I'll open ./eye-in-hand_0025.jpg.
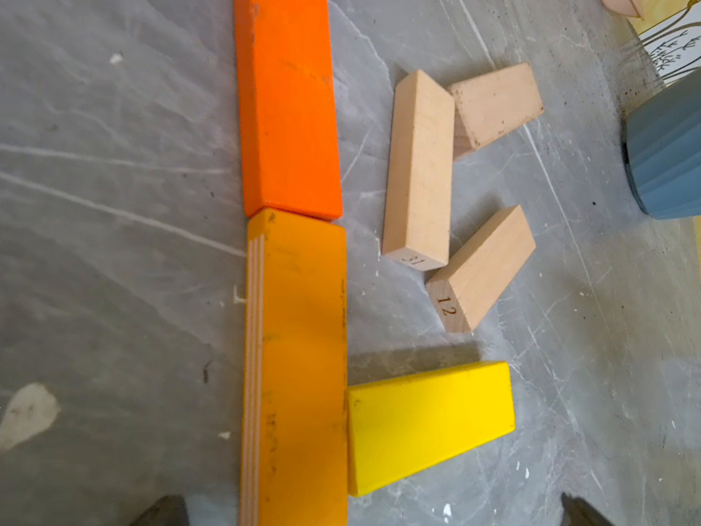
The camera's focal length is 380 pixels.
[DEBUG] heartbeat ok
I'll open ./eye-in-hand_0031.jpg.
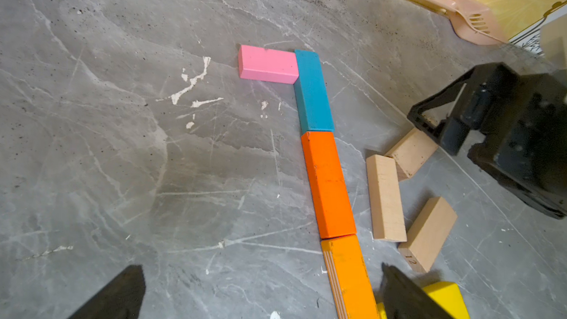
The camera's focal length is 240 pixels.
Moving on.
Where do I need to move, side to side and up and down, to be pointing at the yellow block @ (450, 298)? Slide 0.166 meters to the right and 0.120 meters down.
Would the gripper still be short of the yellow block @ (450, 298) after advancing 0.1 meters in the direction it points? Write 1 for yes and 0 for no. 0
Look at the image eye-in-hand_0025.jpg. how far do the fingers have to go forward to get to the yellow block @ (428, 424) 0.043 meters or so.
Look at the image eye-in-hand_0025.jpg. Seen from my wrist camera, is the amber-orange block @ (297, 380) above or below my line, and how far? Around 0.020 meters up, I think.
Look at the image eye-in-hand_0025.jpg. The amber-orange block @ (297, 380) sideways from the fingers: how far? Should be 0.020 meters to the left.
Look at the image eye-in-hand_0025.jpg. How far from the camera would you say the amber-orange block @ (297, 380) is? Its depth is about 0.110 meters.
